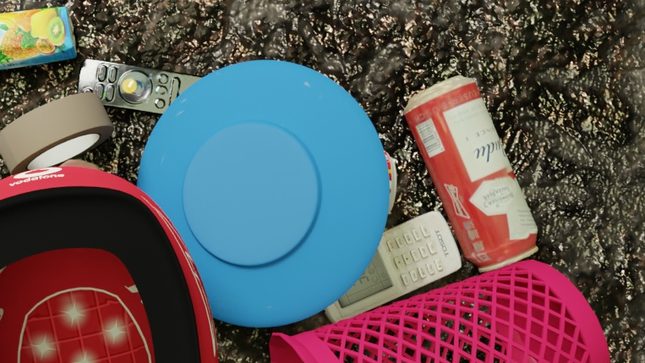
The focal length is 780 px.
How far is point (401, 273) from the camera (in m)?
0.696
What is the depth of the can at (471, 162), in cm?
69.7
